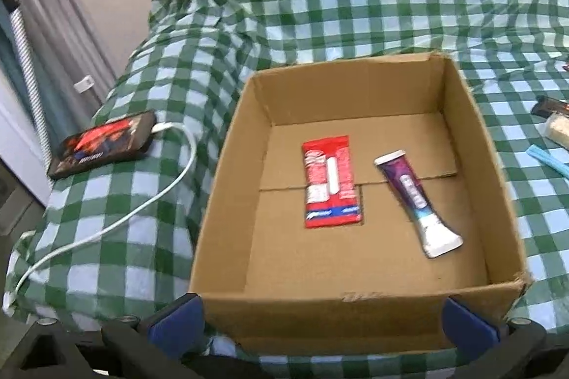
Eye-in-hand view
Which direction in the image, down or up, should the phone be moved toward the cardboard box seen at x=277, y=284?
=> down
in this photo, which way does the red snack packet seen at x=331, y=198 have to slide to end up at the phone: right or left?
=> left
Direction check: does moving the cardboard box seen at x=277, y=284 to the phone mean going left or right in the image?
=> left
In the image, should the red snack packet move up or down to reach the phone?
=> up
